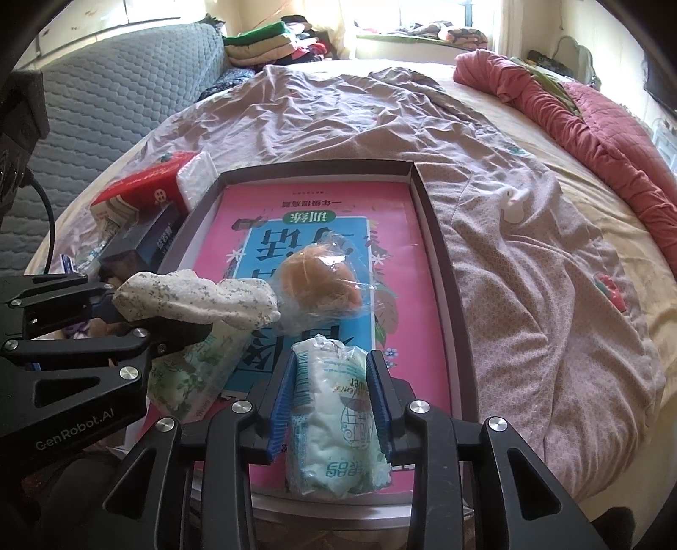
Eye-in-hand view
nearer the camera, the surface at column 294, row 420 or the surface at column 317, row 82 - The surface at column 294, row 420
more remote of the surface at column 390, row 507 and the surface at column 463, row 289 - The surface at column 463, row 289
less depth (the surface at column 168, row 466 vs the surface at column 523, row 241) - The surface at column 168, row 466
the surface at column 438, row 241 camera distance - 7.5 inches
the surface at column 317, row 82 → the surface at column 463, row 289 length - 30.4 inches
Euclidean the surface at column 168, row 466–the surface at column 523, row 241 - 12.1 inches
